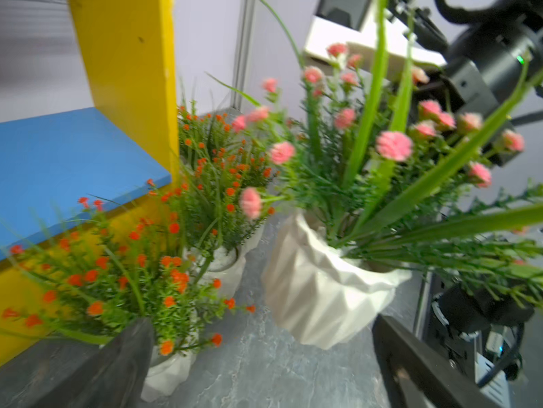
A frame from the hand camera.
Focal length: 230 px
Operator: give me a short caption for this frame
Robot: Potted flowers beside a yellow and blue shelf
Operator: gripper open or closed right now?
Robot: Open
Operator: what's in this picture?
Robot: A wrist-camera view of flowering plants in white pots, one with pink blooms and others with orange-red ones, next to a yellow and blue shelf, with dark robot hardware at the right.
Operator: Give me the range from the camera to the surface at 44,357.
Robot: About 240 mm
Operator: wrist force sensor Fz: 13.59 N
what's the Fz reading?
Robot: 13.59 N
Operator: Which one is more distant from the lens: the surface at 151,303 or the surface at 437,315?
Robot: The surface at 437,315
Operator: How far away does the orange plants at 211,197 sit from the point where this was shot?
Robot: About 260 mm
